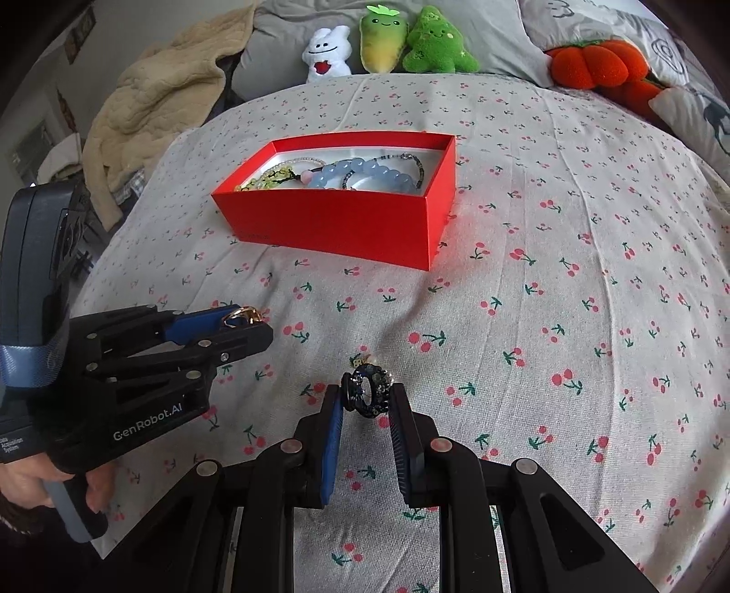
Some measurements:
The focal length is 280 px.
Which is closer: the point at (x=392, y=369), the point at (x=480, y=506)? point at (x=480, y=506)
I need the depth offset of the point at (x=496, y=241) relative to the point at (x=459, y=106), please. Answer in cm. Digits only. -11
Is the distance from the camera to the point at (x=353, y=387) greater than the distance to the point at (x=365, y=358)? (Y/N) N.
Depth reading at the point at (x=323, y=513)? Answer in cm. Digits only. 10
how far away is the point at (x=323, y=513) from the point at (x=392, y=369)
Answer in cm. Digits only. 8
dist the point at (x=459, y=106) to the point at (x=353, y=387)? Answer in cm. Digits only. 38
